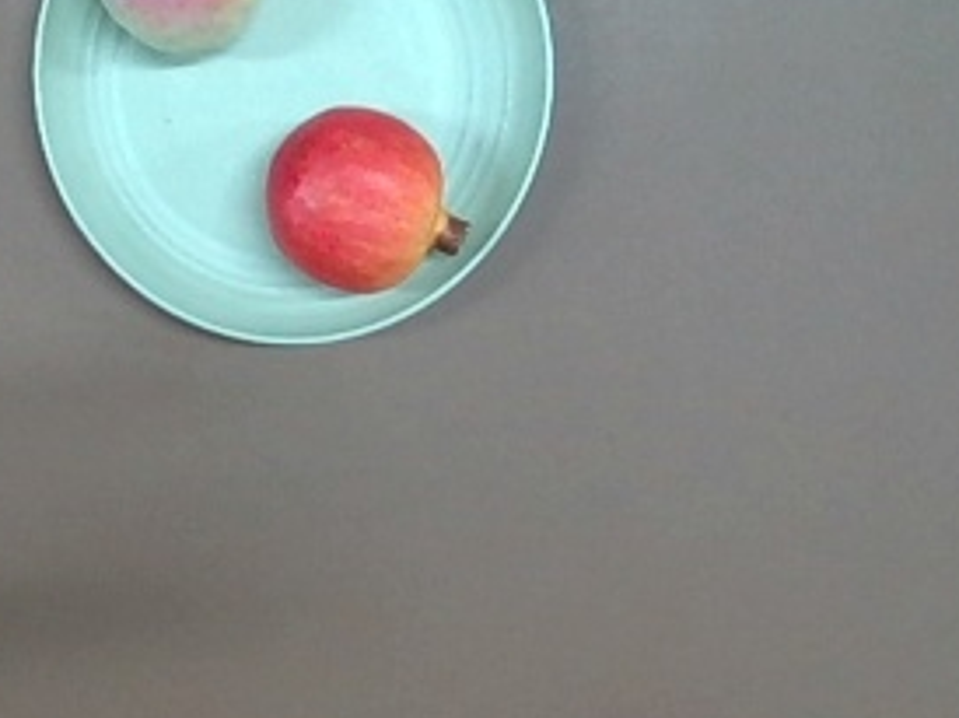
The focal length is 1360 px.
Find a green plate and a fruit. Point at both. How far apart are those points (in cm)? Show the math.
Green plate: pixel (404, 5), depth ≈ 58.9 cm
Fruit: pixel (358, 187), depth ≈ 54.7 cm
Offset across the image ≈ 9.3 cm
Depth offset = 58.9 - 54.7 = 4.2 cm
Total distance = √(offset across the image² + depth offset²) = √(9.3² + 4.2²) = 10.2 cm
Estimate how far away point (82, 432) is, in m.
0.647
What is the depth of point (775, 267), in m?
0.627
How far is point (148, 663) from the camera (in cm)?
68.0
